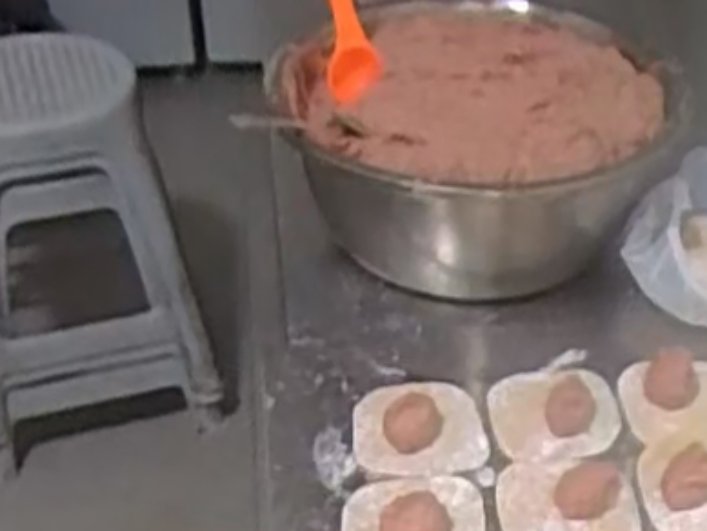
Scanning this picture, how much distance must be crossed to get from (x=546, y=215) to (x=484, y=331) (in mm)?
103

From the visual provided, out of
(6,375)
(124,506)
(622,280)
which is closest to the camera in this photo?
(622,280)

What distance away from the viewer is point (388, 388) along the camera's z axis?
76.4 cm

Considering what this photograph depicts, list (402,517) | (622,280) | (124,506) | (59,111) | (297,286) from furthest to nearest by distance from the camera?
(124,506), (59,111), (297,286), (622,280), (402,517)

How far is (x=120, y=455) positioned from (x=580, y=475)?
1374 millimetres

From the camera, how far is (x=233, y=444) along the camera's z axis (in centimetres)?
190.6

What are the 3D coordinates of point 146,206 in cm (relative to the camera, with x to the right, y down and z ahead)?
(-28.9, -8.2, 179.0)

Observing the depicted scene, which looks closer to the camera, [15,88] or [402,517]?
[402,517]

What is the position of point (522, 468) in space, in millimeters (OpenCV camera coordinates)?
(99, 119, 718)

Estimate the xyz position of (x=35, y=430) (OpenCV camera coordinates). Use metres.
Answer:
(-0.463, 0.242, 1.864)

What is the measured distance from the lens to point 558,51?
3.020ft

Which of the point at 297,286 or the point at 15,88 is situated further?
the point at 15,88

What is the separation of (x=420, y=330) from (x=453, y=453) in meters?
0.14

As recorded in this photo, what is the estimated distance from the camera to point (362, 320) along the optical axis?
877mm

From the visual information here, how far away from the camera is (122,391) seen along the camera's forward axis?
1.83 metres

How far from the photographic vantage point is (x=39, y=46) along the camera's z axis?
66.70 inches

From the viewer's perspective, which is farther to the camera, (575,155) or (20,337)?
(20,337)

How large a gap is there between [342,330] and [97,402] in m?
1.01

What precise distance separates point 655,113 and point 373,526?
0.40 meters

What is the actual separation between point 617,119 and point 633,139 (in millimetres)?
18

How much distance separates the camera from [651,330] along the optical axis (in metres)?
0.81

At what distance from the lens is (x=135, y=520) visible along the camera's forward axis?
6.470 feet

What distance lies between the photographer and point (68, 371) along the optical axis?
5.788ft
